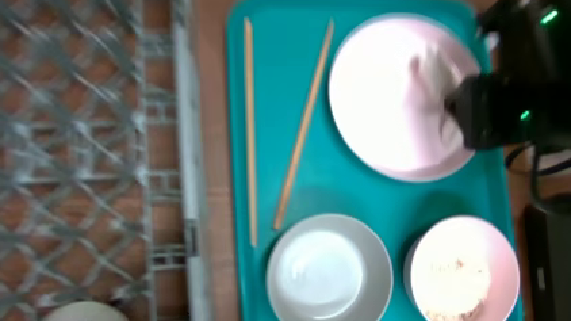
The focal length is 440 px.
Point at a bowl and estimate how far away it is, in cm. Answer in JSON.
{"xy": [328, 266], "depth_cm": 45.1}
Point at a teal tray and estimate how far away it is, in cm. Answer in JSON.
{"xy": [340, 186], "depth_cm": 47.2}
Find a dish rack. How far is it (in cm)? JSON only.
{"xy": [42, 203], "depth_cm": 39.9}
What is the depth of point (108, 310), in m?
0.373
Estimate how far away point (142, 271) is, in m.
0.413
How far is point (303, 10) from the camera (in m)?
0.489
